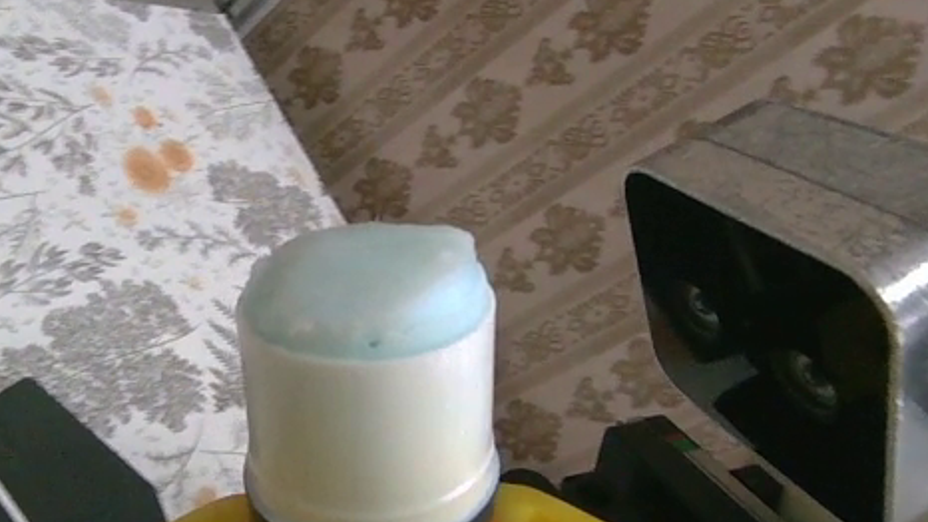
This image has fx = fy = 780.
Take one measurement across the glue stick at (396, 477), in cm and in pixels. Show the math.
Actual size ~ 2.4 cm
Endpoints: (245, 481), (496, 475)
Apparent size = sqrt((496 - 245)**2 + (481 - 475)**2) = 251 px
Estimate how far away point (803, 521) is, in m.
0.136
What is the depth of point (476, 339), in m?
0.067
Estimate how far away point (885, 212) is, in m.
0.079
